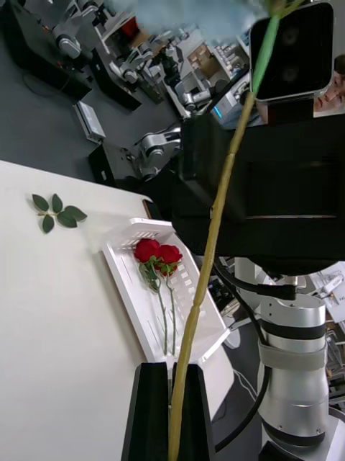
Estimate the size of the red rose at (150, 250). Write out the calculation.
Physical size ≈ 6.8 cm
Edges: (134, 250), (159, 250)
Apparent size = 159 - 134 = 25 px
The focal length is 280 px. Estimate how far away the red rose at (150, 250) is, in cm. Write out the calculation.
Depth = focal length * physical size / apparent size = 280 * 6.8 / 25 = 76.2 cm
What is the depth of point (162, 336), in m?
0.72
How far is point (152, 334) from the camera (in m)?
0.69
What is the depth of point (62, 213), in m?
0.66
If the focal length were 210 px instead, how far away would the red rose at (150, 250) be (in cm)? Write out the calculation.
Depth = focal length * physical size / apparent size = 210 * 6.8 / 25 = 57.1 cm
